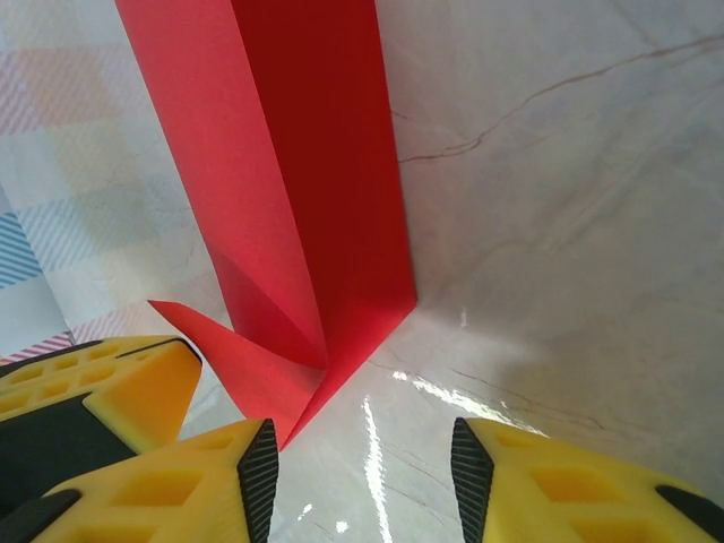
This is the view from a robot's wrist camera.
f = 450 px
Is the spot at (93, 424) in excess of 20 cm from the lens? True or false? false
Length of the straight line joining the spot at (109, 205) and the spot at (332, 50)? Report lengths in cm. roughly 20.5 cm
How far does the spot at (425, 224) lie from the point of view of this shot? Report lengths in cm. roughly 9.0 cm
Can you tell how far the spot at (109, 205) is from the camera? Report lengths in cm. roughly 23.7 cm
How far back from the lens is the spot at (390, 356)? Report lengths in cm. roughly 11.6 cm
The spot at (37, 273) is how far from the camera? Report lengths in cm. roughly 57.2 cm
